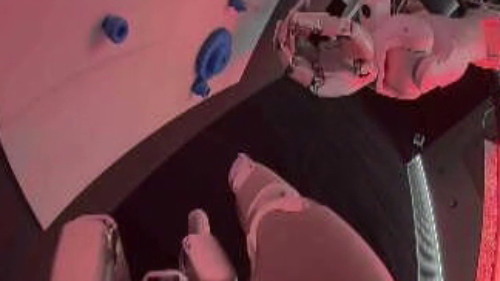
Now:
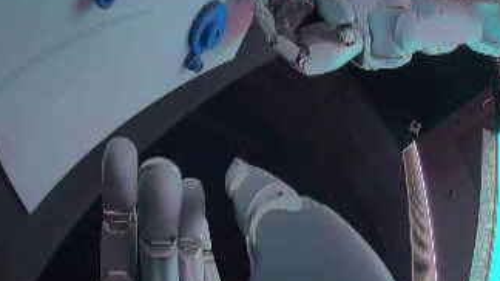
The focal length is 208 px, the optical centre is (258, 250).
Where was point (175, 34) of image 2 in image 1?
[183, 62]
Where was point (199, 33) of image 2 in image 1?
[206, 59]
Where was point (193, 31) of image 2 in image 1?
[200, 58]
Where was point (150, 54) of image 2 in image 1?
[161, 81]
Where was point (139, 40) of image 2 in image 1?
[151, 69]
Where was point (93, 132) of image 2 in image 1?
[107, 153]
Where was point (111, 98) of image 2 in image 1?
[125, 122]
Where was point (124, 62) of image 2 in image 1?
[137, 89]
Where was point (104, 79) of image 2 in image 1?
[118, 105]
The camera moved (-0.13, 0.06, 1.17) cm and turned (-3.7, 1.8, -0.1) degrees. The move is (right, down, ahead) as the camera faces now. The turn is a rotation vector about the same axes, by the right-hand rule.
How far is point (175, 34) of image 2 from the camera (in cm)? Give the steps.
Match in image 1: (183, 62)
Lens distortion: too large to triangulate
Estimated depth ~ 16.4 cm
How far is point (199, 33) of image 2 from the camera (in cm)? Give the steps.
Match in image 1: (206, 59)
Lens distortion: too large to triangulate
Estimated depth ~ 18.5 cm
